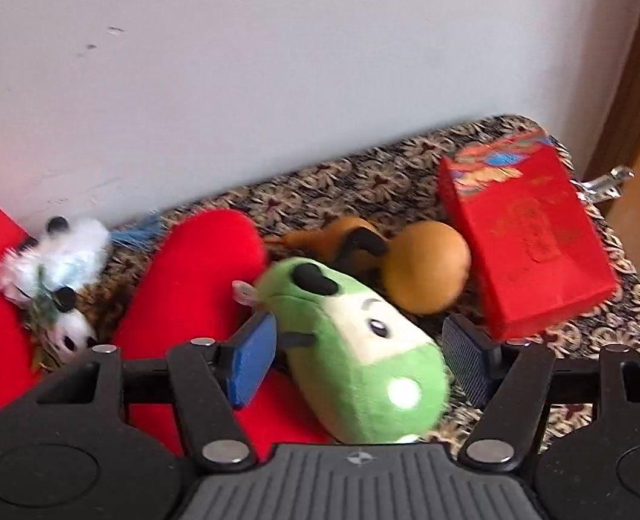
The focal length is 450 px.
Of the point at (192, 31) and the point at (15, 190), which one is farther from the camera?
point at (15, 190)
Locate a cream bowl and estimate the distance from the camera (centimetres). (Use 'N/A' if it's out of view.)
N/A
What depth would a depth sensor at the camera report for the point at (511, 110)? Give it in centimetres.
39.2
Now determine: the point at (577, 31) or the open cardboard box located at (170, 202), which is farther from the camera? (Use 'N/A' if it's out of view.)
N/A
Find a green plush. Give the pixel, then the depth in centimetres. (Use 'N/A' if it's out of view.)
(359, 351), 21.6 cm
